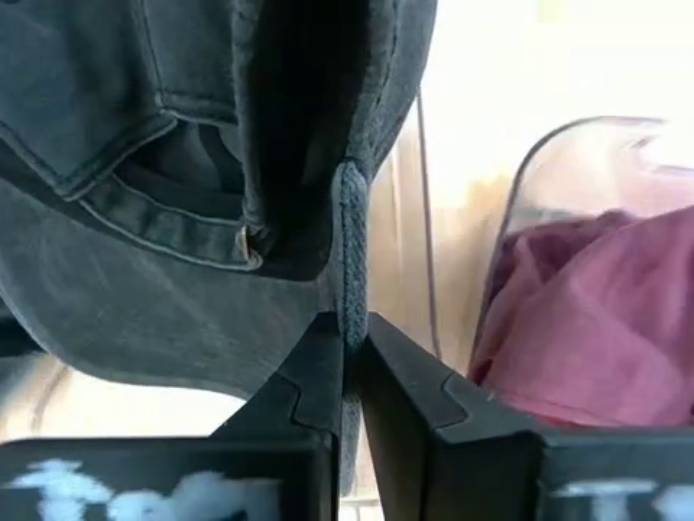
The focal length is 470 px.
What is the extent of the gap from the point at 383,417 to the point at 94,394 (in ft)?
0.937

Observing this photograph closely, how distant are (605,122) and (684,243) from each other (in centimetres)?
13.8

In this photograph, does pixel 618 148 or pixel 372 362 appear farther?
pixel 618 148

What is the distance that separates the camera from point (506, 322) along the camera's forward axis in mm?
183

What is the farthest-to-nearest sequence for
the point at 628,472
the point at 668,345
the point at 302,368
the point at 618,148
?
the point at 618,148, the point at 668,345, the point at 302,368, the point at 628,472

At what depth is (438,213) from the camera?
0.290 meters

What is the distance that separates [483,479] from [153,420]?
11.67 inches

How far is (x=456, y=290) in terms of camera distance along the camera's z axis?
28.7 cm

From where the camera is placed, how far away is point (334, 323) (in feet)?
0.320

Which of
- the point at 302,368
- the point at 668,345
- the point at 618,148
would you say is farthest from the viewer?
the point at 618,148

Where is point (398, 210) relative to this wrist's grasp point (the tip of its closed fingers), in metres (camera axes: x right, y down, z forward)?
(0.029, -0.049, 0.183)

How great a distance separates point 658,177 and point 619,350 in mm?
165

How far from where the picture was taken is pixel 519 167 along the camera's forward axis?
288mm

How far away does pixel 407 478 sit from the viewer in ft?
0.234

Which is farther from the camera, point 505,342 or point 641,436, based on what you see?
point 505,342

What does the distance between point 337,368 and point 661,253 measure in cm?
14.9

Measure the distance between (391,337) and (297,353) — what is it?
0.019 meters

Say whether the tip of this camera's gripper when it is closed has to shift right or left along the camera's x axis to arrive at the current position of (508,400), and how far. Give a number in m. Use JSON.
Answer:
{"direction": "right", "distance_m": 0.050}

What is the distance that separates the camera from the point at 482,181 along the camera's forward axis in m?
0.290

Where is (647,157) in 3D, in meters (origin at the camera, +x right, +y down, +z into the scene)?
(0.173, -0.060, 0.283)

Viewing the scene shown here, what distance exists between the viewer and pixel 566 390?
158mm

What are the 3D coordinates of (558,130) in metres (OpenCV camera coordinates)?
(0.125, -0.077, 0.288)

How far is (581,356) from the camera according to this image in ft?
0.527

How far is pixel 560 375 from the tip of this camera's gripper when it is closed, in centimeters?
8.5

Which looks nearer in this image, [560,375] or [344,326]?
[344,326]

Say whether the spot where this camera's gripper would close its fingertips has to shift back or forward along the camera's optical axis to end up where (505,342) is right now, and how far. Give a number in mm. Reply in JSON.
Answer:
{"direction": "forward", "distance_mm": 64}

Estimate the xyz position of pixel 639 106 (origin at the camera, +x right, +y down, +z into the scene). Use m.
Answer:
(0.170, -0.090, 0.285)
